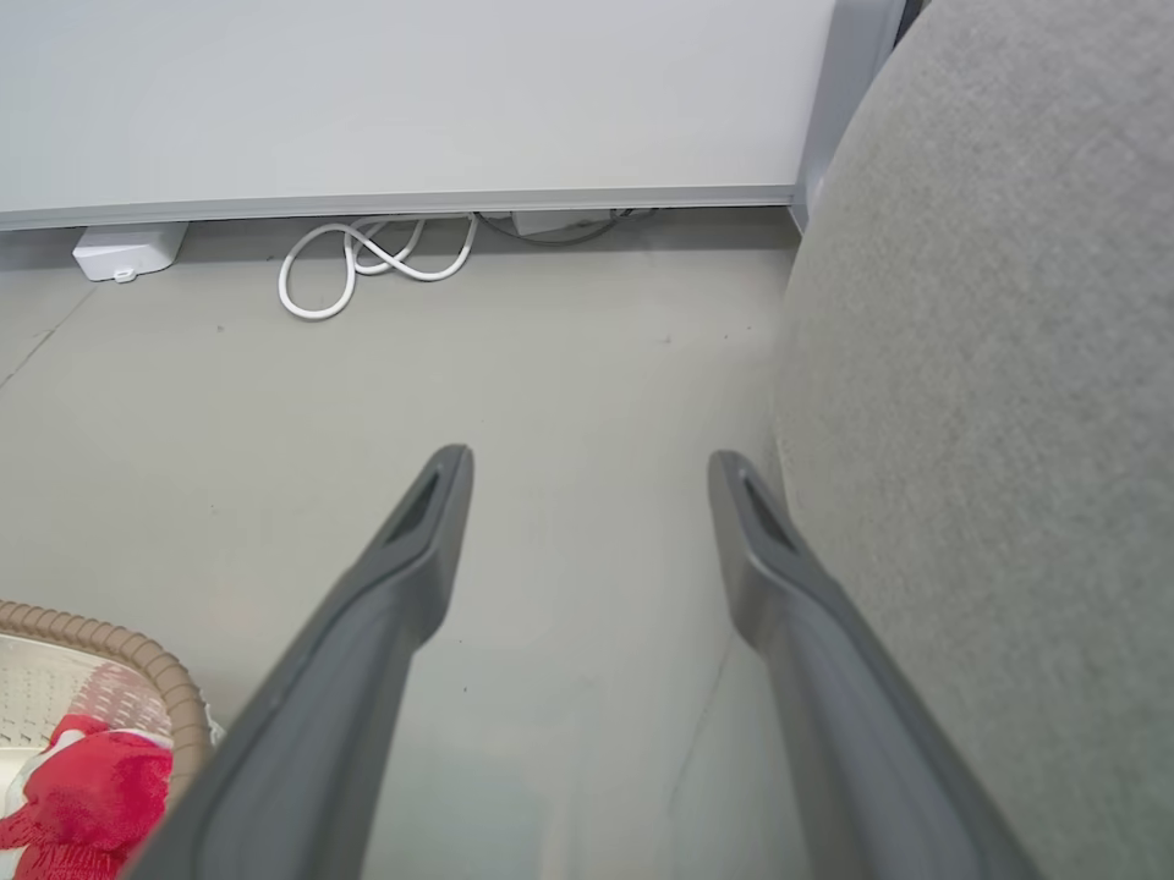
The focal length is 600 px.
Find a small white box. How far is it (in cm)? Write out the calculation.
Position in the image: (127, 251)
Edge pixels: (74, 256), (177, 250)
Span in pixels = √((177 − 74)² + (256 − 250)²) = 103 px
Real span ≈ 10.2 cm
Depth = focal length × real span / span in pixels = 600 × 10.2 / 103 = 59.4 cm
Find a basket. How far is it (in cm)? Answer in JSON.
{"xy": [61, 628], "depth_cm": 21.1}
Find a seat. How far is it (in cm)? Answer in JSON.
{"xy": [1101, 429], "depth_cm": 10.5}
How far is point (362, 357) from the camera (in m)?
0.541
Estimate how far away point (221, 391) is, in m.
0.516
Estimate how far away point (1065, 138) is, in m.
0.126
